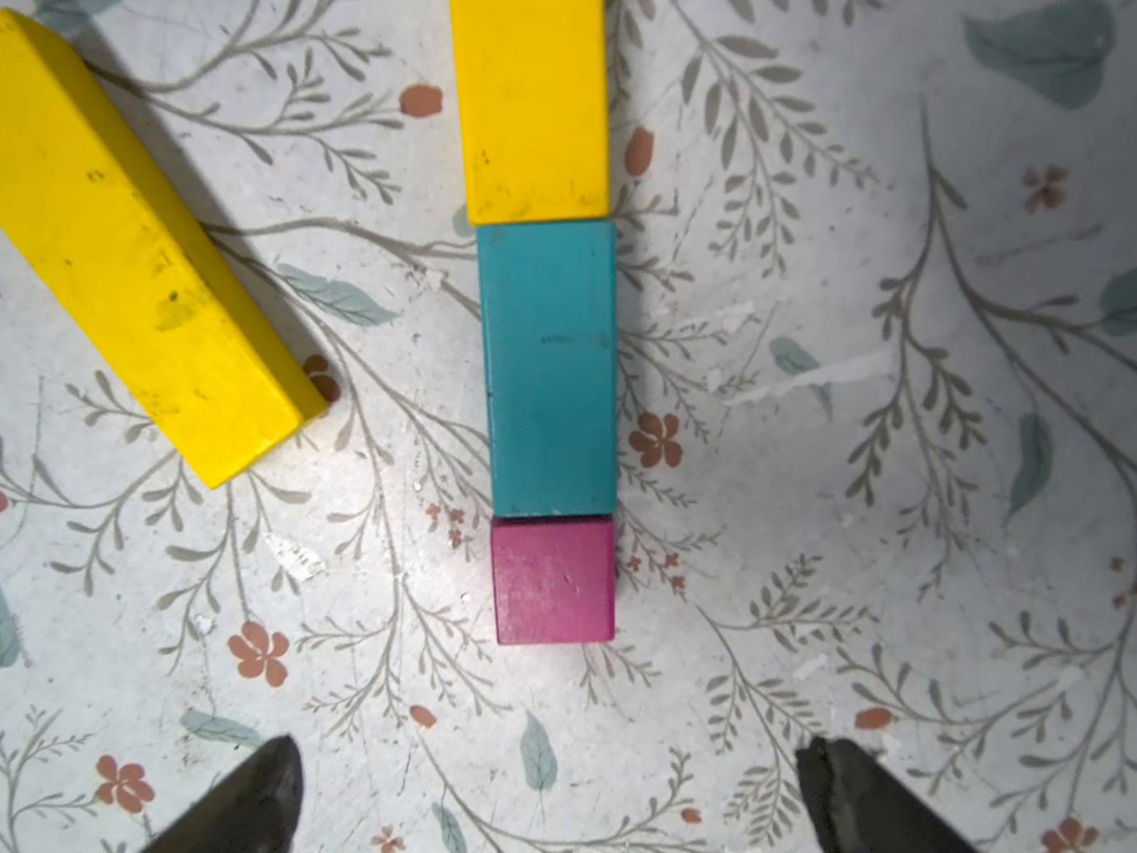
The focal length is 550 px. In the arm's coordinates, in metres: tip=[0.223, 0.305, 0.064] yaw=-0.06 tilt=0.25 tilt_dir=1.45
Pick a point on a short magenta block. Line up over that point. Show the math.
Short magenta block: pixel (554, 557)
Where the gripper would land: (571, 641)
Error right in the image ≈ -0.004 m
Error up in the image ≈ 0.022 m
Image right, in the arm's axes = (cos(yaw), sin(yaw)) = (cos(-0.06), sin(-0.06)) = (0.998, -0.060)
Image up, in the arm's axes = (-sin(yaw), cos(yaw)) = (0.060, 0.998)
Move = error right × image right + error up × image up = -0.004 × (0.998, -0.060) + 0.022 × (0.060, 0.998) = (-0.003, 0.022) m
New position = tip + move = (0.223, 0.305) + (-0.003, 0.022) = (0.220, 0.327) m
Distance to move = √((-0.003)² + 0.022²) = 0.022 m
Lined up before moving (within 0.02 m)? 0.022 ≥ 0.02, so no
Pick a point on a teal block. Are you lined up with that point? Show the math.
Teal block: pixel (549, 266)
Where the gripper would land: (571, 641)
Error right in the image ≈ -0.005 m
Error up in the image ≈ 0.083 m
Image right, in the arm's axes = (cos(yaw), sin(yaw)) = (cos(-0.06), sin(-0.06)) = (0.998, -0.060)
Image up, in the arm's axes = (-sin(yaw), cos(yaw)) = (0.060, 0.998)
Move = error right × image right + error up × image up = -0.005 × (0.998, -0.060) + 0.083 × (0.060, 0.998) = (0.000, 0.083) m
New position = tip + move = (0.223, 0.305) + (0.000, 0.083) = (0.223, 0.388) m
Distance to move = √(0.000² + 0.083²) = 0.083 m
Lined up (within 0.02 m)? 0.083 ≥ 0.02, so no
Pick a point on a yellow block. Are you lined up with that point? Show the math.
Yellow block: pixel (13, 107)
Where the gripper would land: (571, 641)
Error right in the image ≈ -0.111 m
Error up in the image ≈ 0.111 m
Image right, in the arm's axes = (cos(yaw), sin(yaw)) = (cos(-0.06), sin(-0.06)) = (0.998, -0.060)
Image up, in the arm's axes = (-sin(yaw), cos(yaw)) = (0.060, 0.998)
Move = error right × image right + error up × image up = -0.111 × (0.998, -0.060) + 0.111 × (0.060, 0.998) = (-0.104, 0.117) m
New position = tip + move = (0.223, 0.305) + (-0.104, 0.117) = (0.119, 0.422) m
Distance to move = √((-0.104)² + 0.117²) = 0.157 m
Lined up (within 0.02 m)? 0.157 ≥ 0.02, so no
